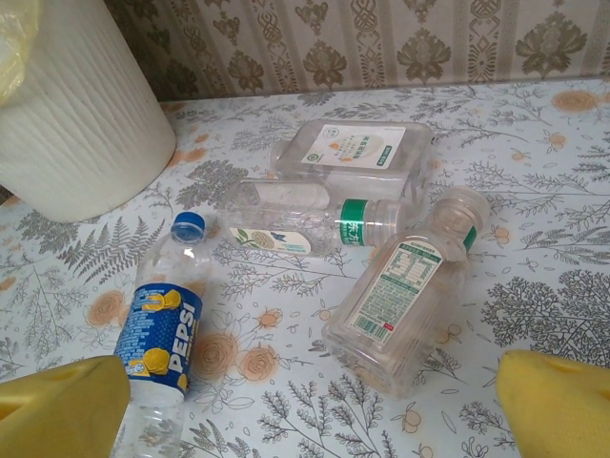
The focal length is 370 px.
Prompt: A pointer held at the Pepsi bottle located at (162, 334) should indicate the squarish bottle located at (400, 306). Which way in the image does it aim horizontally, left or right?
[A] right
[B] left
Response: [A] right

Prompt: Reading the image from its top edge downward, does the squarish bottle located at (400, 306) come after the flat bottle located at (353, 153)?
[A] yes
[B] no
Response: [A] yes

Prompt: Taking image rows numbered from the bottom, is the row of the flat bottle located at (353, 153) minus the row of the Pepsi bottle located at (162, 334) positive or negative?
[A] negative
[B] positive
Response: [B] positive

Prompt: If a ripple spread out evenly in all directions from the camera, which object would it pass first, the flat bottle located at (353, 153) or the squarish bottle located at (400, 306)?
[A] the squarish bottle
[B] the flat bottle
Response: [A] the squarish bottle

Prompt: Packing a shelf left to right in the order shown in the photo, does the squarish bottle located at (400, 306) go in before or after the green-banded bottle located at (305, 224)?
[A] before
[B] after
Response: [B] after

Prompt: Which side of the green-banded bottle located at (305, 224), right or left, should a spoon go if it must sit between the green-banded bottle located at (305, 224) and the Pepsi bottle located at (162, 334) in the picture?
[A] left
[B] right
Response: [A] left

